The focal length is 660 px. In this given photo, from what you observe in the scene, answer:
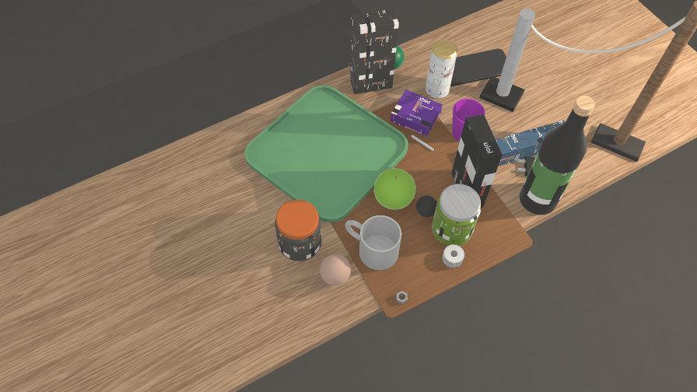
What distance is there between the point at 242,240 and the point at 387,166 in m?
0.333

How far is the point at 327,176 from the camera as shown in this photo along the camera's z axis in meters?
1.344

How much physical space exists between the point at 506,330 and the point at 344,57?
1.151 meters

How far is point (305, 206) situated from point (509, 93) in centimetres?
55.6

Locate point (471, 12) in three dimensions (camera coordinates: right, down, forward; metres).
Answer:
(0.481, -0.718, 2.577)

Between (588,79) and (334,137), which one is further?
(588,79)

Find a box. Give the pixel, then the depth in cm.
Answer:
(416, 113), 139.5 cm

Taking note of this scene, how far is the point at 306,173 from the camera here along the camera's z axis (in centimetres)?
134.7

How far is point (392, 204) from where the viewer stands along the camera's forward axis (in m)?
1.261

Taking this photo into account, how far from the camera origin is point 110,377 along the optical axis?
3.718 ft

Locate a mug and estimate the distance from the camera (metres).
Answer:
(378, 239), 1.269 metres

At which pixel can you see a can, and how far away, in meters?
(441,68), 1.373 meters

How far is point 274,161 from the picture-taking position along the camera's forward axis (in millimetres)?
1362

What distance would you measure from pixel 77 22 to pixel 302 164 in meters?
1.619

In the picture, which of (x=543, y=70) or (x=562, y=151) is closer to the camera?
(x=562, y=151)

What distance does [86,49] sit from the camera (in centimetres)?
245.7

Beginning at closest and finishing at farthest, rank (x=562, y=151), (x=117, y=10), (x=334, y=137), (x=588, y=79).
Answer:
(x=562, y=151) < (x=334, y=137) < (x=588, y=79) < (x=117, y=10)

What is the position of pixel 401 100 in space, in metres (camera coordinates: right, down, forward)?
(0.114, -0.204, 1.412)

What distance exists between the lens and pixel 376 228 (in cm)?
124.9

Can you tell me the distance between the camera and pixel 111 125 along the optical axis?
2.275 metres

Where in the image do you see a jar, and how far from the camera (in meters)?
[298, 230], 1.171 meters
